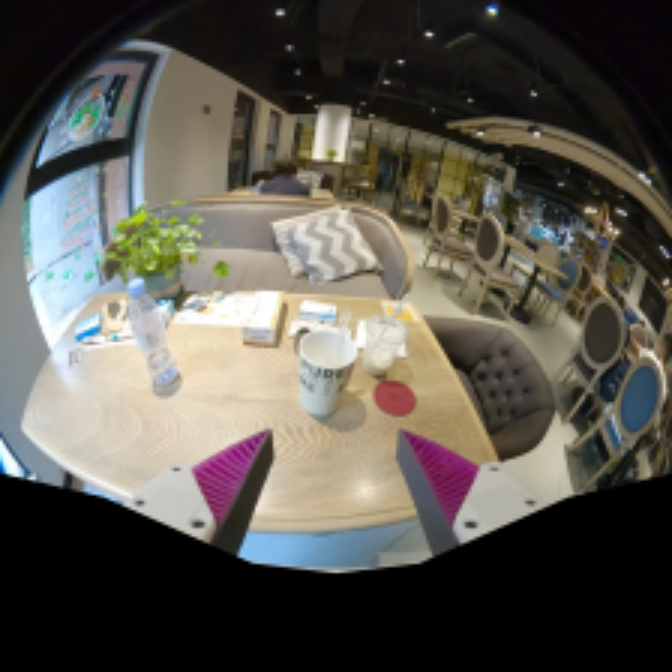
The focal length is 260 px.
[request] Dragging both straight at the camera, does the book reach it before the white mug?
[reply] no
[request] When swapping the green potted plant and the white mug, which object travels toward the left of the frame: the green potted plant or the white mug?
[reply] the white mug
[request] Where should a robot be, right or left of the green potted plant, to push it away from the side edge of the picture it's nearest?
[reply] left
